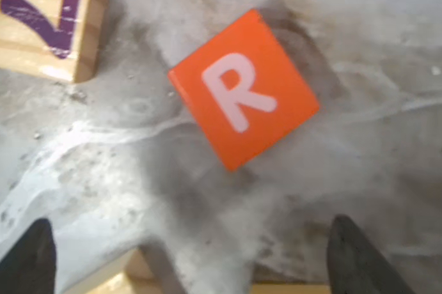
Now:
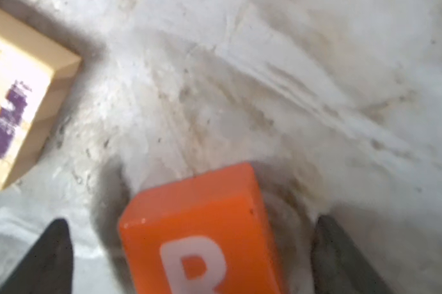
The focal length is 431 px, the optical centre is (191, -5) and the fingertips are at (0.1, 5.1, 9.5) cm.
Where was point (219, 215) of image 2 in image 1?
[240, 37]
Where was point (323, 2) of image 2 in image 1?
out of view
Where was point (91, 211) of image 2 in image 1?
[143, 97]
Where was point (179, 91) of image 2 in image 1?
out of view
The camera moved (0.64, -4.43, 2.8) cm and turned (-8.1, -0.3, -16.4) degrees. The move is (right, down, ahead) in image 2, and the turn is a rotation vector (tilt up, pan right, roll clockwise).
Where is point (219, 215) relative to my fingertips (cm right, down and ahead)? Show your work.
Same point in image 1: (240, 37)
Lens distortion: small
Corrected for the turn = (240, 37) rotated by (8.1, 0.3, 16.4) degrees = (237, -11)
Shift in y = -11 − 215 = -226 px
Pixels from centre = -11 − (-5) = -6 px
Depth = (focal length × move down − pixels from centre × move ahead) ÷ shift = (431 × (-4.43) − (-6) × 2.8) ÷ (-226) = (-1909.33 − (-16.8)) ÷ (-226) = -1892.53 ÷ (-226) = 8.4 cm
Right of the camera ≈ 0.5 cm
Down from the camera ≈ 4.0 cm
Offset = (right, down, depth) − fingertips = (0.5, 4.0, 8.4) − (0.1, 5.1, 9.5) = (0.4, -1.1, -1.1) cm
Between the fingers? maybe
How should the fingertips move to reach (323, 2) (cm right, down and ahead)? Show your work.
Same point in image 1: out of view, so can't triangulate
Depth by eye ≈ 9.6 cm
Right of the camera = (x − centre x) × depth ÷ focal length = (323 − 191) × 9.6 ÷ 431 = 2.9 cm
Down from the camera = (y − centre y) × depth ÷ focal length = (2 − (-5)) × 9.6 ÷ 431 = 0.2 cm
Offset = (right, down, depth) − fingertips = (2.9, 0.2, 9.6) − (0.1, 5.1, 9.5) = (2.8, -4.9, 0.1) cm
Between the fingers? no
